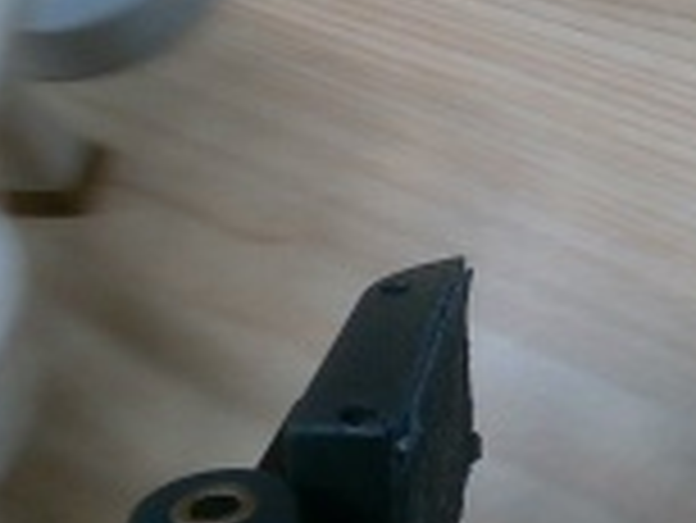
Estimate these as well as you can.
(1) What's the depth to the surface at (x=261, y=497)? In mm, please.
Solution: approximately 71 mm
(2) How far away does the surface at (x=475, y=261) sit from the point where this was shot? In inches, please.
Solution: approximately 6.7 in
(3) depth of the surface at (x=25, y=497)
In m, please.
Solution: approximately 0.159 m
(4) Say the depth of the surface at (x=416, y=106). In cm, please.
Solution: approximately 19.2 cm
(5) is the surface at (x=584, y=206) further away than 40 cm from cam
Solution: no
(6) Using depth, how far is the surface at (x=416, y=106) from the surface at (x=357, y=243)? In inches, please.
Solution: approximately 1.3 in
